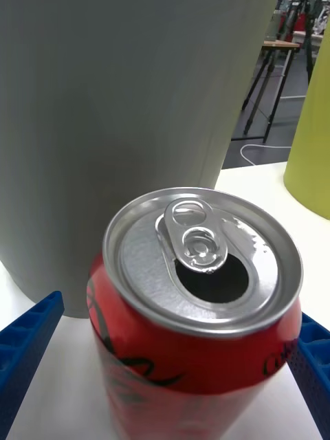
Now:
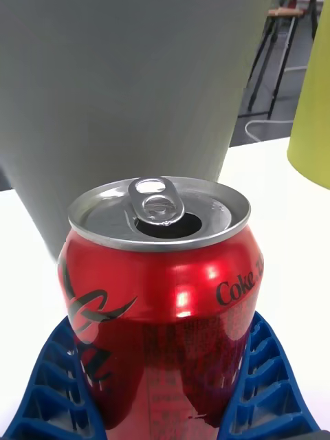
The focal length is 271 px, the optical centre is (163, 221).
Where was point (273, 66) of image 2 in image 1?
[269, 93]
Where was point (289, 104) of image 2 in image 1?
[284, 130]
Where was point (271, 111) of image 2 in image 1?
[267, 135]
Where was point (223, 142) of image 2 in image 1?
[217, 162]
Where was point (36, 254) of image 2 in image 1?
out of view
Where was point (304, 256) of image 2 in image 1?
[301, 292]
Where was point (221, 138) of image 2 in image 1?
[213, 159]
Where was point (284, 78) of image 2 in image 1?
[280, 106]
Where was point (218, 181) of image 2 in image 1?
hidden
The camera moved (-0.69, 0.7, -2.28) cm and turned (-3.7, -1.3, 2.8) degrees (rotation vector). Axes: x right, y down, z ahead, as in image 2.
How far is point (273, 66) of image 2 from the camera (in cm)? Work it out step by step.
Same point in image 1: (269, 93)
Lens distortion: small
Without the rotation = (269, 93) rotated by (3.7, 1.3, -2.8) degrees = (273, 64)
Parallax in y = 64 - 66 = -2 px, too small to triangulate
Depth ≈ 276.0 cm
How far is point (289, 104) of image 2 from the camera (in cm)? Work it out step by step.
Same point in image 1: (284, 130)
Lens distortion: small
Without the rotation = (284, 130) rotated by (3.7, 1.3, -2.8) degrees = (289, 103)
Parallax in y = 103 - 104 = -1 px, too small to triangulate
Depth ≈ 242.6 cm
